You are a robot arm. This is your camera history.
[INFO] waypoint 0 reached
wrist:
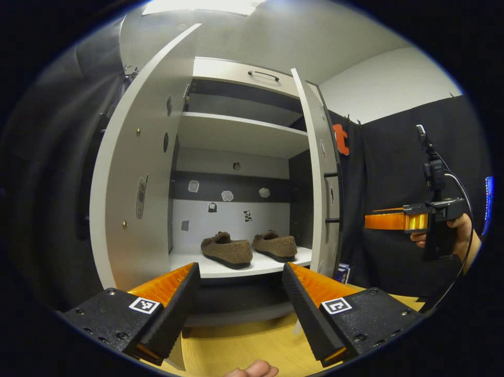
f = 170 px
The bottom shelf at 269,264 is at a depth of 40.1 cm.
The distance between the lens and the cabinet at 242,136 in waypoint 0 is 53.7 cm.
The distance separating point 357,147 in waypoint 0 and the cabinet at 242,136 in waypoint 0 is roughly 92.7 cm.
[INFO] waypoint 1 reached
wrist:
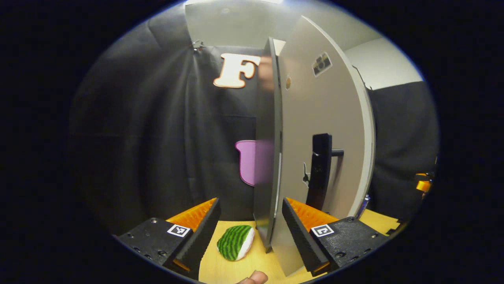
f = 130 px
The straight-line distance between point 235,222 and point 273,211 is 43.8 cm.
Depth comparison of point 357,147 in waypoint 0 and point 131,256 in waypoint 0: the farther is point 357,147 in waypoint 0.
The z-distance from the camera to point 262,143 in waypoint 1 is 49.0 cm.
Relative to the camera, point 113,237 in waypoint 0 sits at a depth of 8.7 cm.
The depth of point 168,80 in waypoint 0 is 17.0 cm.
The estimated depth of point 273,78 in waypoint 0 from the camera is 49.5 cm.
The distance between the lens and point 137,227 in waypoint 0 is 14.0 cm.
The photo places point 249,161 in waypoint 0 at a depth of 67.7 cm.
